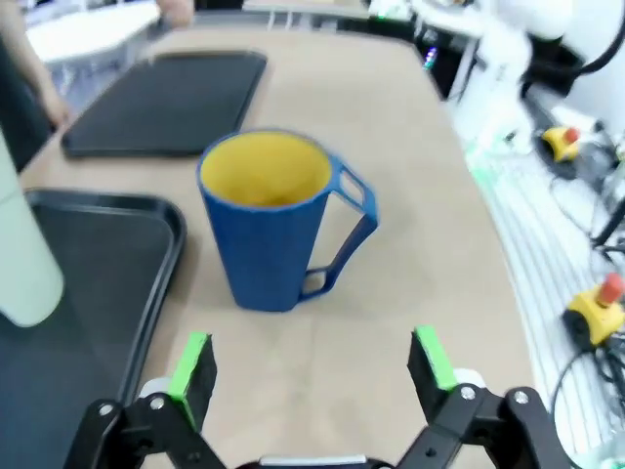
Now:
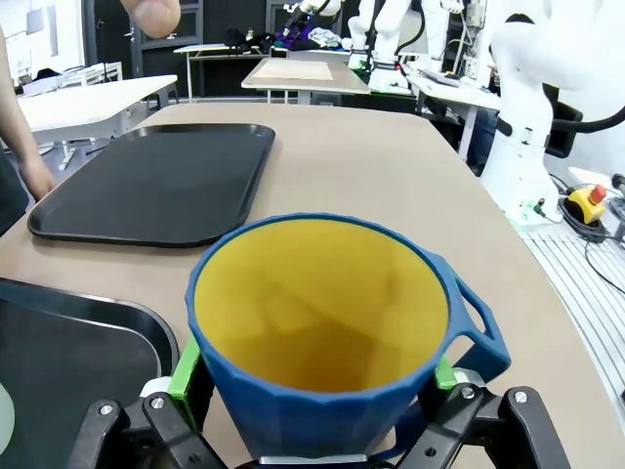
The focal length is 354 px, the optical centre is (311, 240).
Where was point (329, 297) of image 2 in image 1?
[280, 183]
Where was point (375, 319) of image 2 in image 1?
[306, 197]
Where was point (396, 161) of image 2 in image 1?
[372, 89]
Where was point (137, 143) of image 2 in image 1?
[147, 71]
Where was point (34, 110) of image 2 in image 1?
[41, 43]
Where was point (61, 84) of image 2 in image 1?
[61, 10]
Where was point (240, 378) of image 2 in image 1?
[221, 208]
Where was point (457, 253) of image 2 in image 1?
[404, 167]
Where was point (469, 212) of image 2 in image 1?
[425, 136]
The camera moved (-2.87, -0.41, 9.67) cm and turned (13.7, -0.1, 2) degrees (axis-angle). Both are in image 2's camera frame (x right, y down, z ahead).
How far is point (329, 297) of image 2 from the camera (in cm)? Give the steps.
Same point in image 1: (280, 183)
Lens distortion: small
With the camera's turn undone = (280, 183) rotated by (-13.7, 0.1, -2) degrees = (280, 269)
Disparity in x = 280 - 329 = -49 px
Pixels from centre = 280 - 311 = -31 px
Depth = (focal length * move right - pixels from centre * move ahead) / disparity = (354 * (-2.87) - (-31) * 9.67) / (-49) = (-1015.98 - (-299.77)) / (-49) = -716.21 / (-49) = 14.6 cm
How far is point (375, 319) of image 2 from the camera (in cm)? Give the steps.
Same point in image 1: (306, 197)
Lens distortion: small
With the camera's turn undone = (306, 197) rotated by (-13.7, 0.1, -2) degrees = (307, 282)
Disparity in x = 307 - 375 = -68 px
Pixels from centre = 307 - 311 = -4 px
Depth = (focal length * move right - pixels from centre * move ahead) / disparity = (354 * (-2.87) - (-4) * 9.67) / (-68) = (-1015.98 - (-38.68)) / (-68) = -977.3 / (-68) = 14.4 cm
